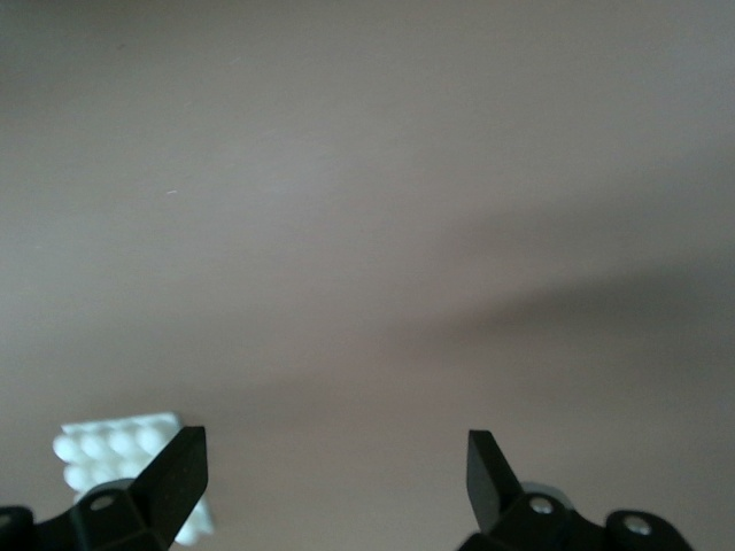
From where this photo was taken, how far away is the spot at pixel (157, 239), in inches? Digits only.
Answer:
15.1
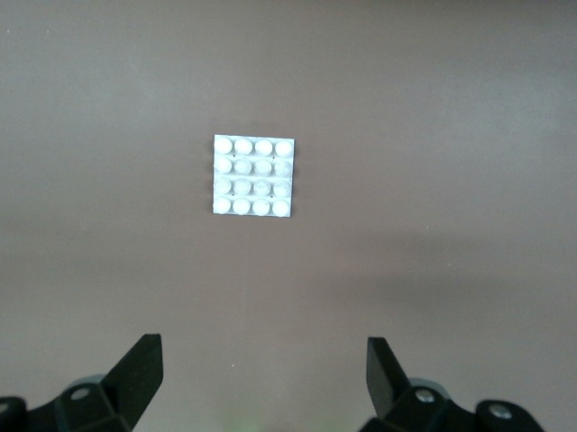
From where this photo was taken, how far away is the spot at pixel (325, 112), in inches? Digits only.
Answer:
21.7
